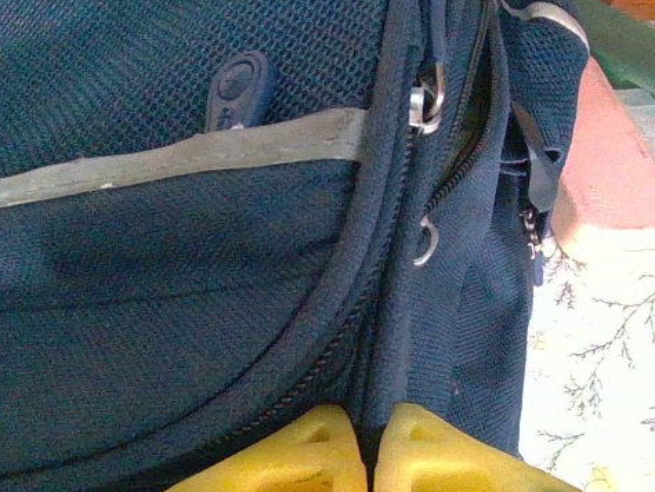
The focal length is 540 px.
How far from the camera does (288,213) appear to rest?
0.090 metres

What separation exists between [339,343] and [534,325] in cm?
21.8

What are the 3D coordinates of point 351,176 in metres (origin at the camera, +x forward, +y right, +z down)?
(0.088, 0.004, -0.011)

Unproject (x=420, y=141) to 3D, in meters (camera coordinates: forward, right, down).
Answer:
(0.096, 0.017, -0.019)

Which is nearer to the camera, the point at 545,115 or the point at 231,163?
the point at 231,163

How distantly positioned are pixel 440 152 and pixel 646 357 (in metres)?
0.238

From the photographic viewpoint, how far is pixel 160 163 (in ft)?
0.316

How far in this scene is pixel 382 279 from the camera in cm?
9.0

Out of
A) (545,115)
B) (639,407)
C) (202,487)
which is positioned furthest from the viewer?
(639,407)

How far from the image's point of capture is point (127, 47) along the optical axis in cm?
11.3

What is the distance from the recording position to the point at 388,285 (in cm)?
9.0

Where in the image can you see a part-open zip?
(460, 144)

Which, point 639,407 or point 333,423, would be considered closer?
point 333,423

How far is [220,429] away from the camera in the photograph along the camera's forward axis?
9.0 centimetres

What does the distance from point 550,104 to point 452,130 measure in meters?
0.083

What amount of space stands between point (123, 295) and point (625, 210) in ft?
0.922

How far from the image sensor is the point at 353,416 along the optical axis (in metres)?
0.087

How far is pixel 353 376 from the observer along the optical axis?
0.295ft
